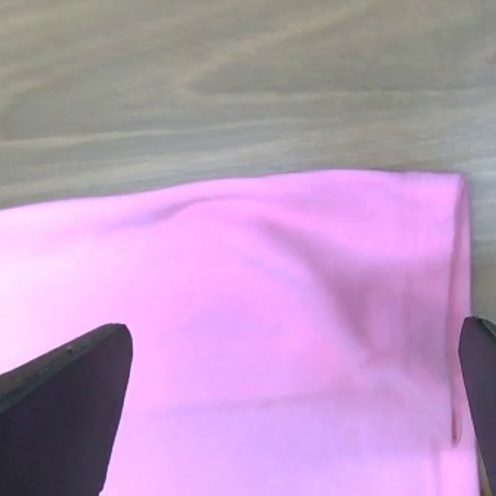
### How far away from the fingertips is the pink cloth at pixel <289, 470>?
It's 0.144m.

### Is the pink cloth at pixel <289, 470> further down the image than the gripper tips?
Yes.

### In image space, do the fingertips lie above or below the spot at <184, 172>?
In the photo, the fingertips are below the spot at <184, 172>.

